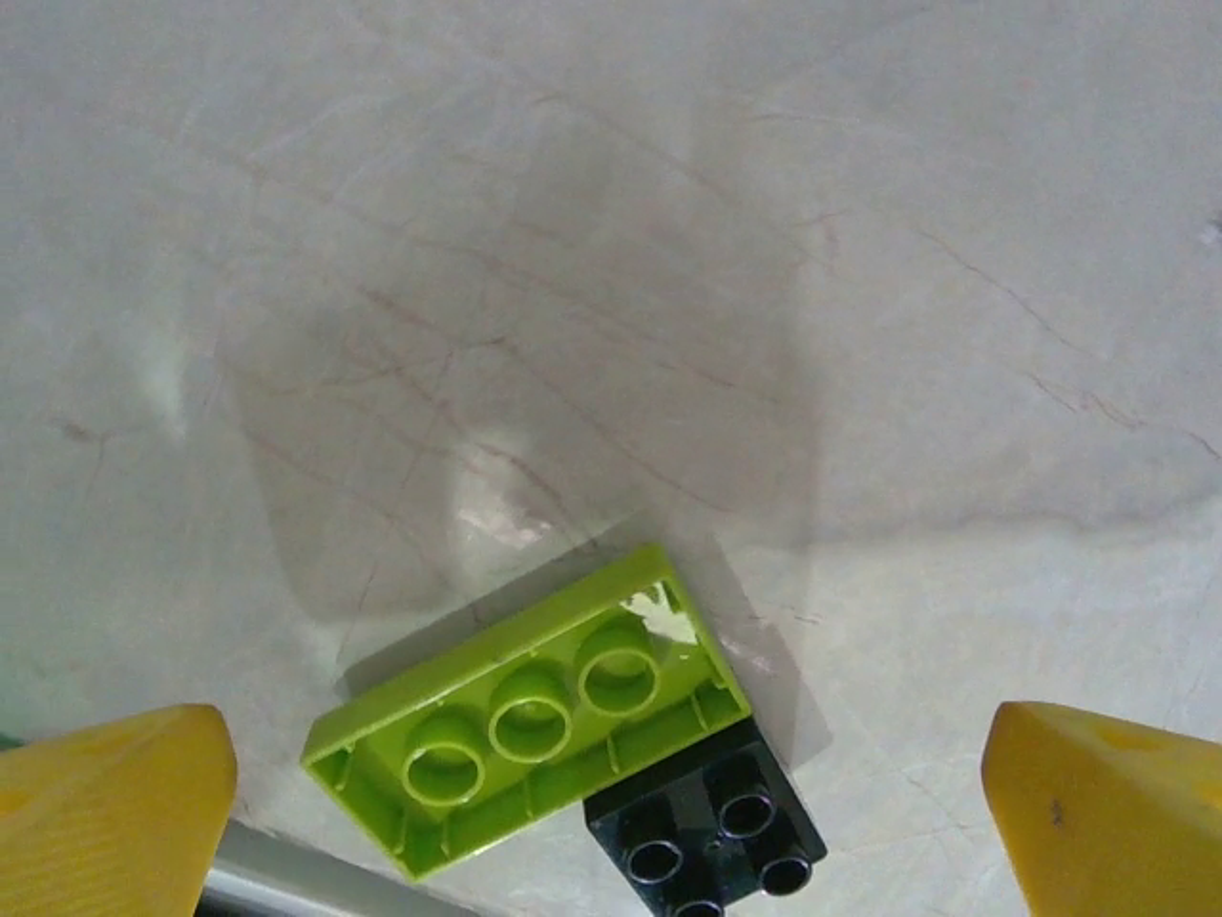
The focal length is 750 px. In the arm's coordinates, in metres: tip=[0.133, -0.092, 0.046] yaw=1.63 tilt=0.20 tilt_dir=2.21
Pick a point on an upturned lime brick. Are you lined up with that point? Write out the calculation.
Upturned lime brick: at (526, 726)
Where the gripper would land: (579, 639)
Gap right in the picture: about -0.008 m
Gap up in the picture: about -0.018 m
Picture right, in the arm's axes = (cos(yaw), sin(yaw)) = (cos(1.63), sin(1.63)) = (-0.059, 0.998)
Picture up, in the arm's axes = (-sin(yaw), cos(yaw)) = (-0.998, -0.059)
Move = gap right * picture right + gap up * picture up = -0.008 * (-0.059, 0.998) + (-0.018) * (-0.998, -0.059) = (0.018, -0.007) m
New position = tip + move = (0.133, -0.092) + (0.018, -0.007) = (0.151, -0.099) m
Length of the move = sqrt(0.018^2 + (-0.007)^2) = 0.019 m
Lined up (within 0.02 m)? 0.019 < 0.02, so yes
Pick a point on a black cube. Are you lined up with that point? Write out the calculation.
Black cube: at (707, 841)
Where the gripper would land: (579, 639)
Gap right in the picture: about 0.020 m
Gap up in the picture: about -0.036 m
Picture right, in the arm's axes = (cos(yaw), sin(yaw)) = (cos(1.63), sin(1.63)) = (-0.059, 0.998)
Picture up, in the arm's axes = (-sin(yaw), cos(yaw)) = (-0.998, -0.059)
Move = gap right * picture right + gap up * picture up = 0.020 * (-0.059, 0.998) + (-0.036) * (-0.998, -0.059) = (0.035, 0.022) m
New position = tip + move = (0.133, -0.092) + (0.035, 0.022) = (0.168, -0.070) m
Length of the move = sqrt(0.035^2 + 0.022^2) = 0.041 m
Lined up (within 0.02 m)? 0.041 >= 0.02, so no
